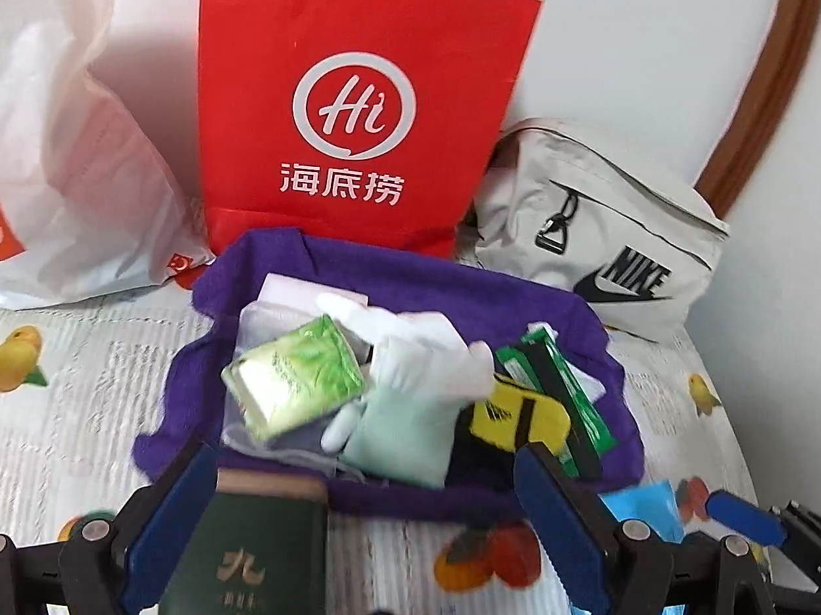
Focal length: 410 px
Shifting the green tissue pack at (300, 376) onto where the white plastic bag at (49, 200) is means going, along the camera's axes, 6.1 inches left, 4.2 inches up and 2.1 inches back.
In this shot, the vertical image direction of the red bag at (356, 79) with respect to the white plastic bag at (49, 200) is up.
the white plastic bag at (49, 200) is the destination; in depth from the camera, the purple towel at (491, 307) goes closer
